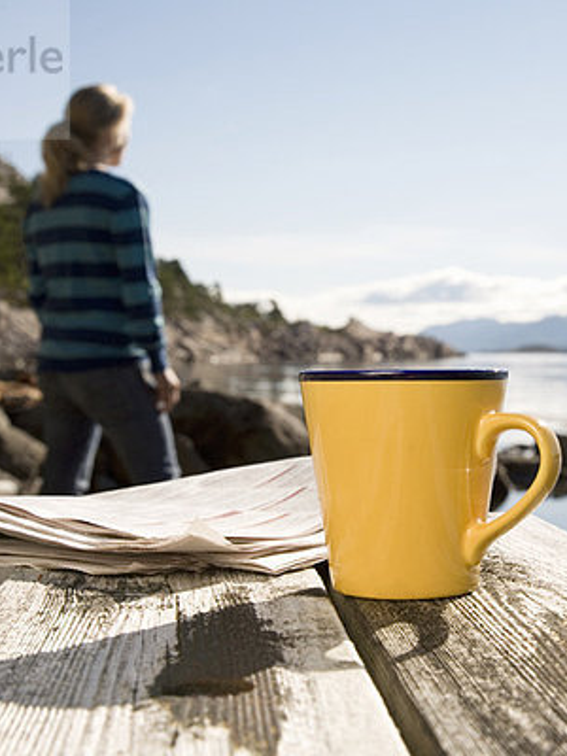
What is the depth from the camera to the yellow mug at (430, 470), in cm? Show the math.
Opposite edges: (313, 470), (560, 470)
True span parallel to the image plane ≈ 22.8 cm
Span in pixels = 560 − 313 = 247 px
Focal length ≈ 970 px
Distance from the camera = focal length × true span ÷ span in pixels = 970 × 22.8 ÷ 247 = 89.5 cm
